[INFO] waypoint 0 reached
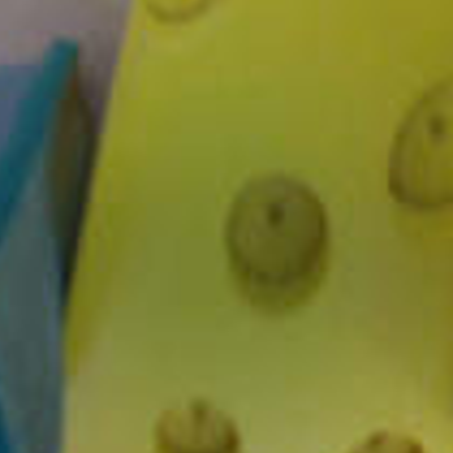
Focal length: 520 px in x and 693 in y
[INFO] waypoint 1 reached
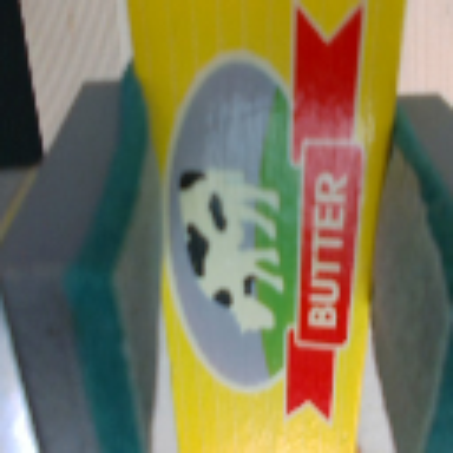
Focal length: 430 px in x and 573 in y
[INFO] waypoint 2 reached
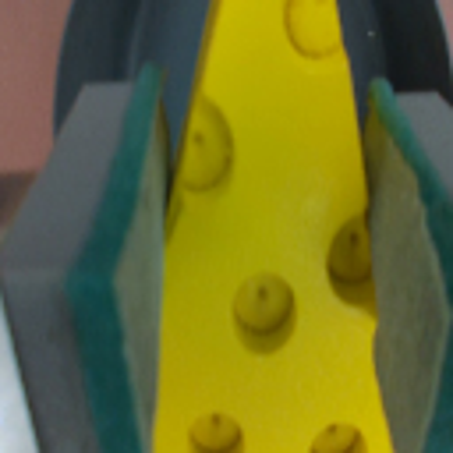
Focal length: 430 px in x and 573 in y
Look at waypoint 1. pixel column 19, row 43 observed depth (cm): 19.6
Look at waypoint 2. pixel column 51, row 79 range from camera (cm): 21.2
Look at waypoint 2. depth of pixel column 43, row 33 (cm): 20.6
